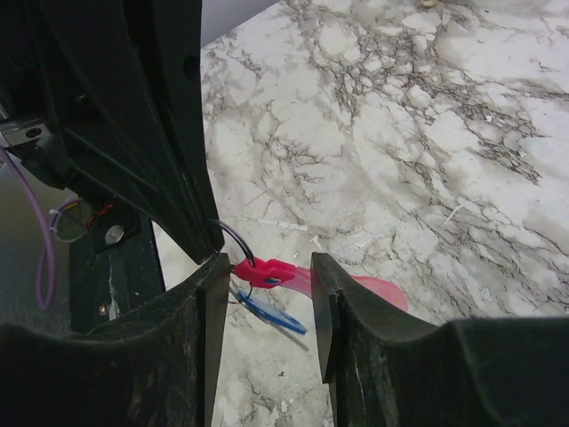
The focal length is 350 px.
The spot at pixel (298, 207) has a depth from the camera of 39.1 cm.
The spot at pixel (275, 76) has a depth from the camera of 52.8 cm.
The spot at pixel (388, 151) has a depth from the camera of 38.7 cm.
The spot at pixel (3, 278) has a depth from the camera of 49.2 cm.
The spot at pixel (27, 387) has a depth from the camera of 3.4 cm.
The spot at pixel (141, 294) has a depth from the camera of 40.3 cm.
